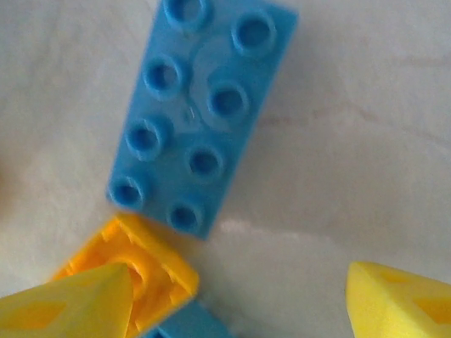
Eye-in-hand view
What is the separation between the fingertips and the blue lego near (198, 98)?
around 2.0 inches
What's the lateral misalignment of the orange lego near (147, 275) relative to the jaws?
1.0 inches left
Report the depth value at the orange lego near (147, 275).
around 3.8 inches
